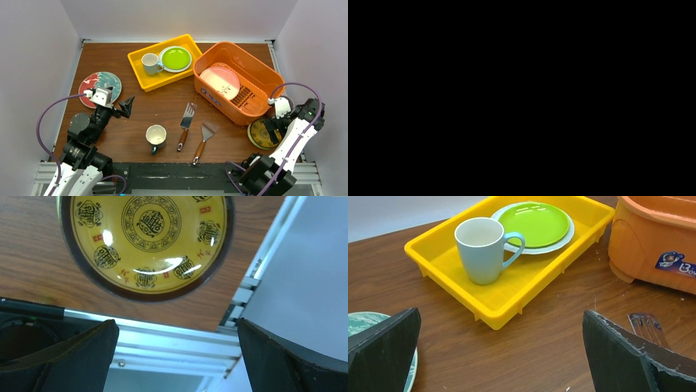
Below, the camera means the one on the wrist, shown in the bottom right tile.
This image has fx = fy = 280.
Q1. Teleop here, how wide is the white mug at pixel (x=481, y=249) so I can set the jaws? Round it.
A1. 0.11m

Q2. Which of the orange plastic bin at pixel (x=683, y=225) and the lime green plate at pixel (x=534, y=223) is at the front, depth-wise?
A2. the orange plastic bin

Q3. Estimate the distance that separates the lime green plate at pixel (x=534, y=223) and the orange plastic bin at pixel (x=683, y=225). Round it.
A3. 0.29m

